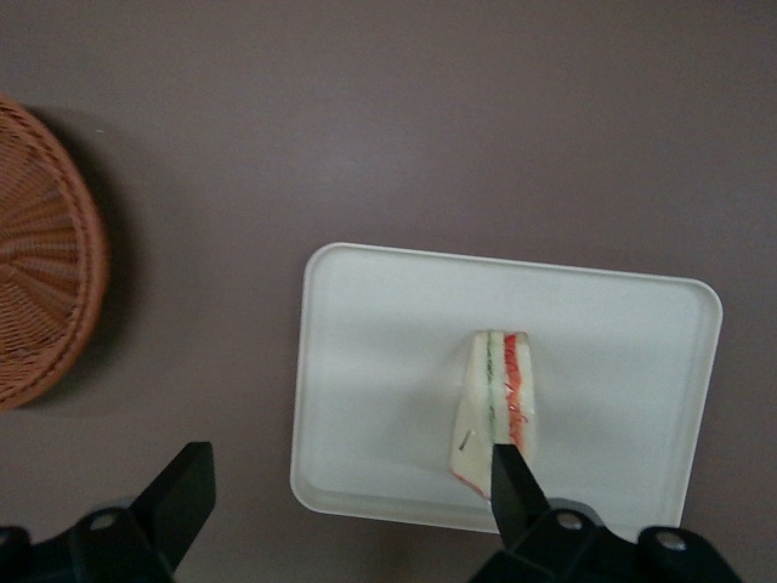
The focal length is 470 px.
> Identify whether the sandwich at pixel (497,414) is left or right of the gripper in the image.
right
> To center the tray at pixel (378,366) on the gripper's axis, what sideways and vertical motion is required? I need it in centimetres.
In the gripper's own frame, pointing the fingers straight at the tray at pixel (378,366) calls for a shift of 0.1 centimetres to the right and 6.0 centimetres down.
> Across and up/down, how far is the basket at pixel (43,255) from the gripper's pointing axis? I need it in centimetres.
The alignment correction needed for the basket at pixel (43,255) in the gripper's own frame is 31.0 centimetres to the left and 4.6 centimetres up.
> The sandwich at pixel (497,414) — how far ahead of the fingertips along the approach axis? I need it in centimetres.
About 22.1 centimetres, forward only.
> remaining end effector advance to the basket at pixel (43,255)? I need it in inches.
It's 11.2 inches.
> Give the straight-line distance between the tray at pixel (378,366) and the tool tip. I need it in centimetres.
Around 28.6 centimetres to the tray at pixel (378,366).
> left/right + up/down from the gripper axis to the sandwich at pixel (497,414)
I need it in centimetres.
Shift 10.2 centimetres to the right and 8.4 centimetres down.
